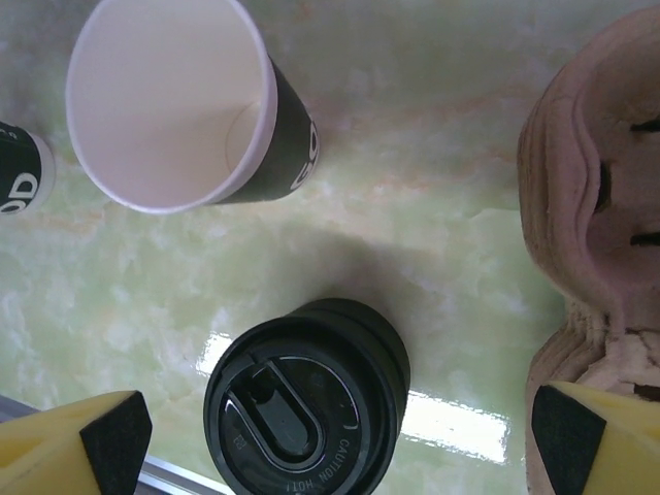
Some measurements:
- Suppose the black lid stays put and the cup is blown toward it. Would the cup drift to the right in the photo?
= yes
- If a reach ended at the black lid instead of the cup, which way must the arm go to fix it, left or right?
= left
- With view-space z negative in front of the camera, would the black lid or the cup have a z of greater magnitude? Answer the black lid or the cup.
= the cup
